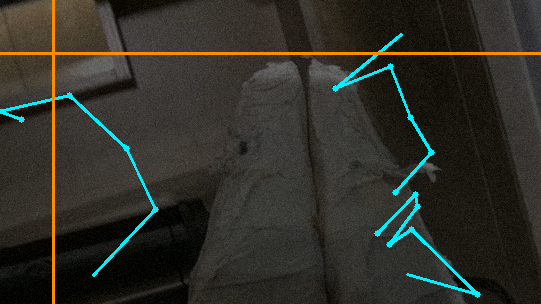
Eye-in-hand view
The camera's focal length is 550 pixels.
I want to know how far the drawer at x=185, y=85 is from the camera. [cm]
~82.6 centimetres
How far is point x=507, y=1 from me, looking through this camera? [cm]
~58.1 centimetres
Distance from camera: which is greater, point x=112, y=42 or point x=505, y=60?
point x=112, y=42
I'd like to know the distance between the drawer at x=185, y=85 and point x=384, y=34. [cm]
~30.5 centimetres
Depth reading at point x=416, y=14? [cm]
~67.9 centimetres
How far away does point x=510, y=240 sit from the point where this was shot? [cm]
~66.6 centimetres
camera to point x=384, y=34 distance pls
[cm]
~77.4 centimetres
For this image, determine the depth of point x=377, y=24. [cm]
~78.6 centimetres
